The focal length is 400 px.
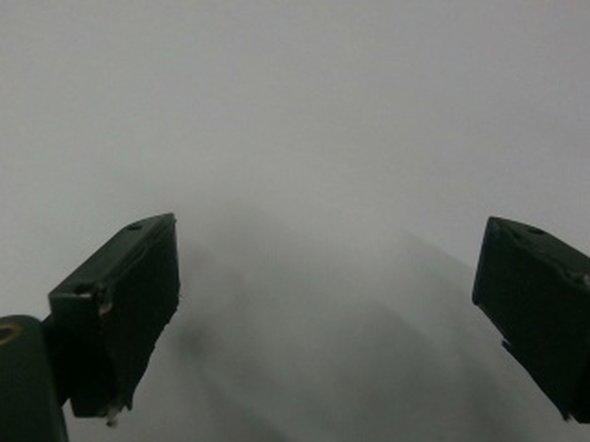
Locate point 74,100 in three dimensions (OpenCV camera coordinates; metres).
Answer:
(-0.095, -0.052, 0.170)

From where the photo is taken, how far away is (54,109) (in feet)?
0.548

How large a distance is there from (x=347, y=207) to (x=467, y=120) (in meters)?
0.076

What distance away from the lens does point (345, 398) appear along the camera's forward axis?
0.438ft

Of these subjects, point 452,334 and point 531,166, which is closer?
point 452,334

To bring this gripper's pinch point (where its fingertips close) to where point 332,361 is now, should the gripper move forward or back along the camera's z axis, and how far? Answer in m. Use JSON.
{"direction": "forward", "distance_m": 0.025}

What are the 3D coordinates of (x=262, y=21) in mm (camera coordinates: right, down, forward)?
(-17, -102, 204)

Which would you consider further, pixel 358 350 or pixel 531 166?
pixel 531 166

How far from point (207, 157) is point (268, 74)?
54 millimetres

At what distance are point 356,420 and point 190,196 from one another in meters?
0.100

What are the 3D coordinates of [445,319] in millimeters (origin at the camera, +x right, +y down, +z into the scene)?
(54, 36, 145)

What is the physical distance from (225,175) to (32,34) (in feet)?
0.400

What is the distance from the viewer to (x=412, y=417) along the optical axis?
0.133 m

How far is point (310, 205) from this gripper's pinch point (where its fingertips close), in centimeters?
4.8

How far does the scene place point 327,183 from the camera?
0.164 metres

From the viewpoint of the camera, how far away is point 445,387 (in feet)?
0.449

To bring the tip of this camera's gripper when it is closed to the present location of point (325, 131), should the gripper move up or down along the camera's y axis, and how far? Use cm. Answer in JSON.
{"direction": "up", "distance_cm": 4.5}

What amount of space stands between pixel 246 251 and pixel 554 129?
0.153 metres

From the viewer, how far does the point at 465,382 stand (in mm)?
138

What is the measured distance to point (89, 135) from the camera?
0.163 meters

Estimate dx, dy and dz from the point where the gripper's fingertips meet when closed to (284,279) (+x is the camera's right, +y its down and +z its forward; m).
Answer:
(-0.010, 0.015, 0.034)

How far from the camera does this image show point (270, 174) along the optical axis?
0.163m

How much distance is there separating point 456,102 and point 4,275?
0.200m

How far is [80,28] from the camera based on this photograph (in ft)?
0.623

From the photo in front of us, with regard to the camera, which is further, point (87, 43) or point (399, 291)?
point (87, 43)
